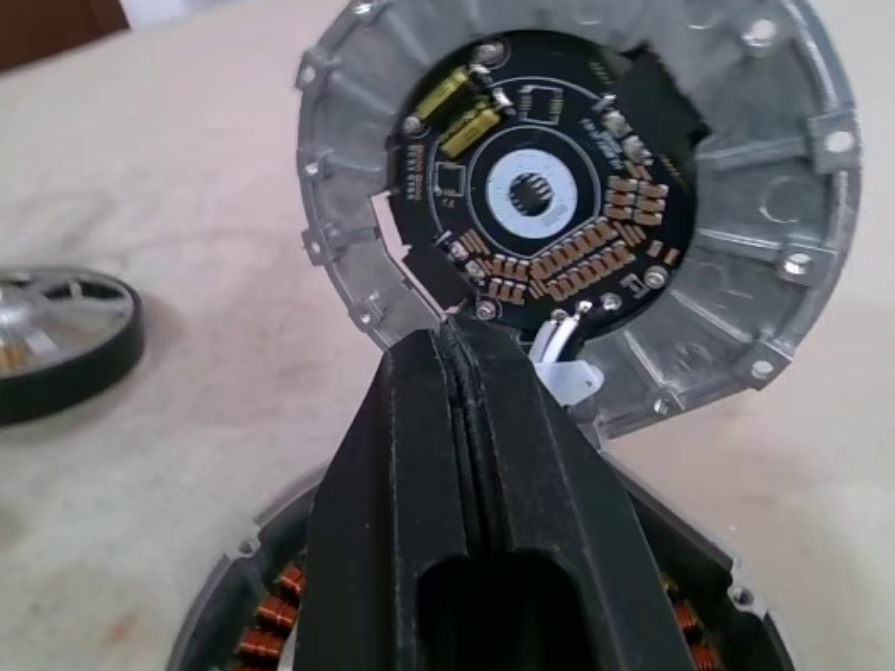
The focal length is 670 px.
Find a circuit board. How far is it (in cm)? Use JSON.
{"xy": [543, 198], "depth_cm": 10.8}
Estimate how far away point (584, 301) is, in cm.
11.1
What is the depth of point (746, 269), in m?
0.09
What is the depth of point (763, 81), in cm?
8.5
